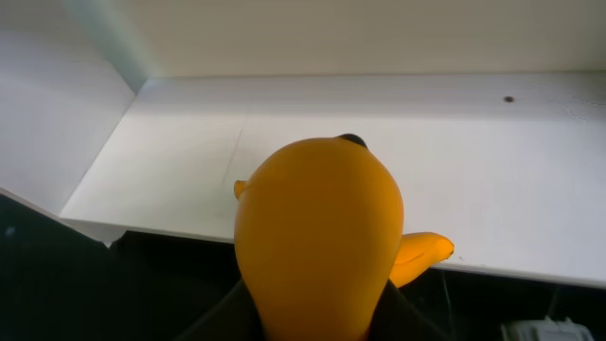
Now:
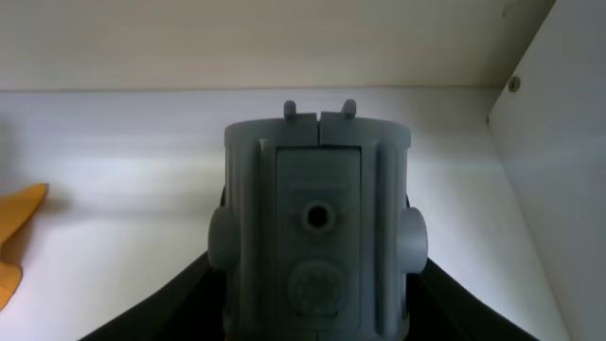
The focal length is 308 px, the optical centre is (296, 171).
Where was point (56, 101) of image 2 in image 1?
[324, 82]
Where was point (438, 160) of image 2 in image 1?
out of view
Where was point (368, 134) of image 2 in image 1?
out of view
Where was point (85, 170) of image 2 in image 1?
[370, 126]
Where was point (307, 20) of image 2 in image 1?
[537, 26]
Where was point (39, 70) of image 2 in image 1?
[318, 61]
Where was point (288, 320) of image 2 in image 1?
out of view
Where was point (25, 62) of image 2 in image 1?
[312, 56]
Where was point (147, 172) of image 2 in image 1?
[415, 128]
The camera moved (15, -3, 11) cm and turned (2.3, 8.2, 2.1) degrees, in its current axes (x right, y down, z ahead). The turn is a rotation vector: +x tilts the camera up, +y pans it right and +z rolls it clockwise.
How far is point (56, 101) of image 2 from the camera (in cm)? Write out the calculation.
Match in image 1: (324, 82)
Lens distortion: small
With the camera's turn undone = (324, 82) rotated by (-2.3, -8.2, -2.1) degrees = (277, 95)
Parallax in x = 277 - 56 = 221 px
Pixels from centre = 277 - 296 = -19 px
Depth = (focal length * move right - pixels from centre * move ahead) / parallax = (308 * 15 - (-19) * 11) / 221 = (4620 - (-209)) / 221 = 4829 / 221 = 21.9 cm
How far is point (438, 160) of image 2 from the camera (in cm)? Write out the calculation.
Match in image 1: out of view, so can't triangulate
Depth ~ 16.3 cm
